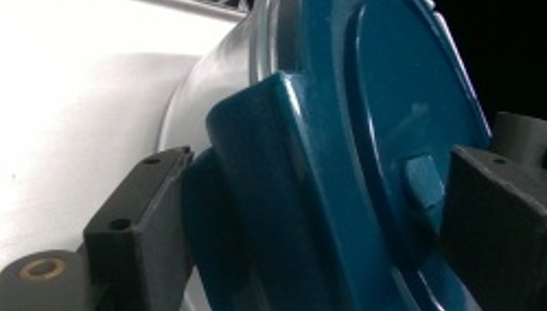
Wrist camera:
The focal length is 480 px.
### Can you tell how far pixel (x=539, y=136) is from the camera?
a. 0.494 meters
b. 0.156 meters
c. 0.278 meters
b.

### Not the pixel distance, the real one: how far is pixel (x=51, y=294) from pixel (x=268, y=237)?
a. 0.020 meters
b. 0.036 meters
b.

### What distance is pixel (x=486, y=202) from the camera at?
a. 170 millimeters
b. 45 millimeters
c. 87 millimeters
c.

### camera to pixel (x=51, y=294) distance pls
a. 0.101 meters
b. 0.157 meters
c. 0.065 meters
c.

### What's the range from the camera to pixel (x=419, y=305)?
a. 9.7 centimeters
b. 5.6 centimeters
a.

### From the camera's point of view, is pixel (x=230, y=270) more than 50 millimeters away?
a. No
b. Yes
b.

